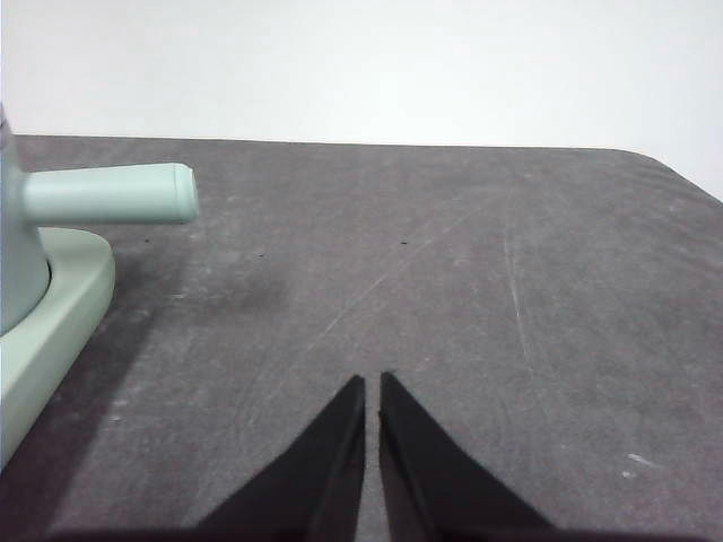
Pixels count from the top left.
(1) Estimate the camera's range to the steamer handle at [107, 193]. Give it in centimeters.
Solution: 25.3 cm
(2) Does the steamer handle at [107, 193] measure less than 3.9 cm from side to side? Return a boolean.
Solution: true
